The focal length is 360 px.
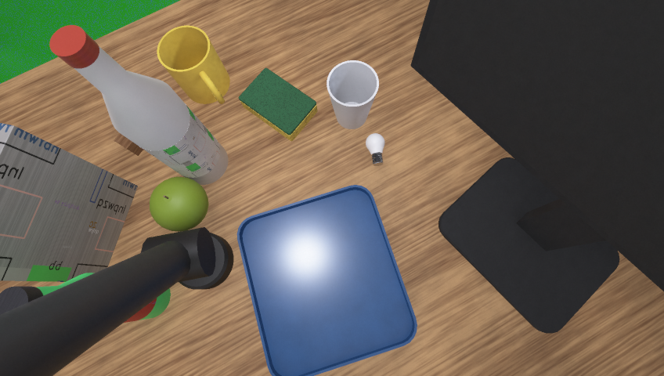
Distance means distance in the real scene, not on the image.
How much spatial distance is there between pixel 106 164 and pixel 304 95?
34.5cm

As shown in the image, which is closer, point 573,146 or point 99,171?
point 573,146

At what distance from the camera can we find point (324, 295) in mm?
522

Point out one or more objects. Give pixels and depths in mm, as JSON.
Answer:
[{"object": "cup", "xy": [352, 91], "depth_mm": 575}, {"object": "monitor", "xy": [566, 131], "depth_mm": 325}, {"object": "mug", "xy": [188, 54], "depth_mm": 595}, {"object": "sponge", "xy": [279, 104], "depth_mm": 574}]

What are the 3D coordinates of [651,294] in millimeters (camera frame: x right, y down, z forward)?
(452, 150, 510)

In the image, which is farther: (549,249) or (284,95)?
(284,95)

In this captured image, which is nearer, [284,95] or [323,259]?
[323,259]

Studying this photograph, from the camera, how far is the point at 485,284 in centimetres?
52.1

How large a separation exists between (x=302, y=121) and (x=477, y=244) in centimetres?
32.3

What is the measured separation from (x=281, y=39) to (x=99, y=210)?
1.319ft

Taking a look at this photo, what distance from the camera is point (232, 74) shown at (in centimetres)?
62.8

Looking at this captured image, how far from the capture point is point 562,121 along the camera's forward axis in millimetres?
320

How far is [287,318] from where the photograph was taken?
1.691 feet

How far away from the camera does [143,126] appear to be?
1.264 ft

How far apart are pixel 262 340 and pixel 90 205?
295 mm

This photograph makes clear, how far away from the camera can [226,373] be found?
1.647 feet

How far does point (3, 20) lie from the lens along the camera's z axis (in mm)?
1533

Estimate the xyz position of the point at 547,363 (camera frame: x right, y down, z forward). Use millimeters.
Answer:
(294, 238, 491)
